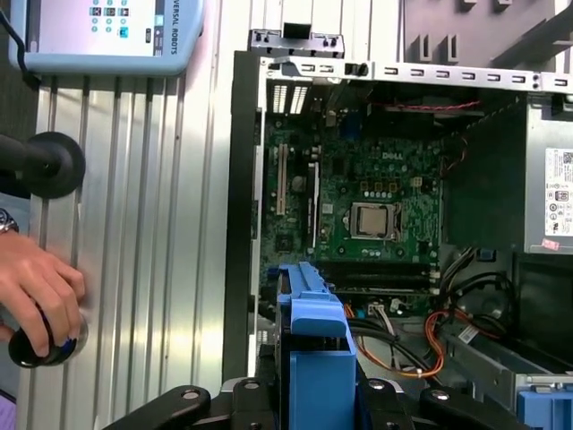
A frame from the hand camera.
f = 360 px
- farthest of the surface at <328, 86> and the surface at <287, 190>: the surface at <287, 190>
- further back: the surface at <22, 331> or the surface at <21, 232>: the surface at <21, 232>
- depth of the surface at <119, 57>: 41 centimetres
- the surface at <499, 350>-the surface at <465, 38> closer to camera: the surface at <499, 350>
